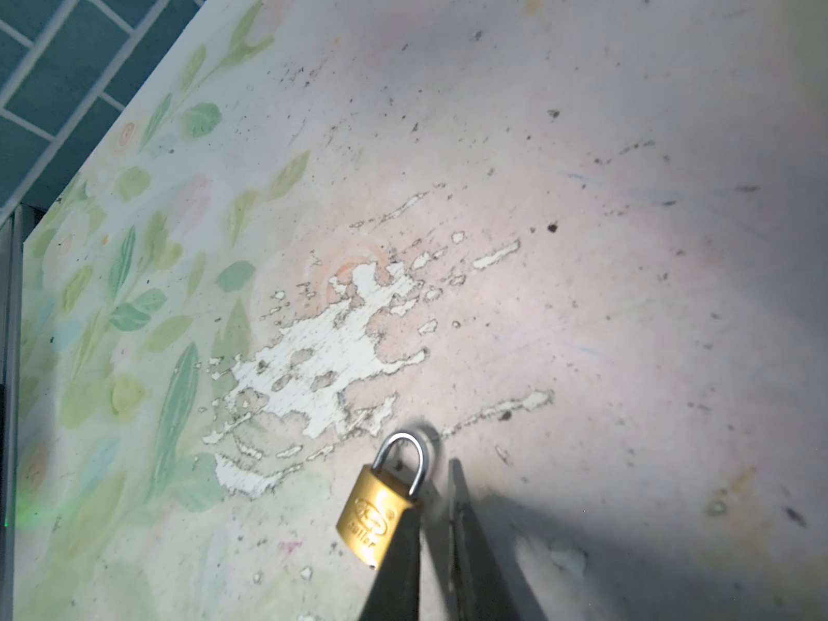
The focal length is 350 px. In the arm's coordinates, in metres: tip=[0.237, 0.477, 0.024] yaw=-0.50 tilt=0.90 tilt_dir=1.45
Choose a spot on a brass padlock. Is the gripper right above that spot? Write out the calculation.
Brass padlock: pixel (364, 525)
Spot straight below the gripper: (440, 521)
Offset right in the picture ≈ -0.020 m
Offset up in the picture ≈ -0.002 m
Picture right, in the arm's axes = (cos(yaw), sin(yaw)) = (cos(-0.50), sin(-0.50)) = (0.878, -0.479)
Picture up, in the arm's axes = (-sin(yaw), cos(yaw)) = (0.479, 0.878)
Move = offset right * picture right + offset up * picture up = -0.020 * (0.878, -0.479) + (-0.002) * (0.479, 0.878) = (-0.019, 0.008) m
Target = tip + move = (0.237, 0.477) + (-0.019, 0.008) = (0.218, 0.485) m
Length of the move = sqrt((-0.019)^2 + 0.008^2) = 0.021 m
Lined up (within 0.02 m)? 0.021 >= 0.02, so no
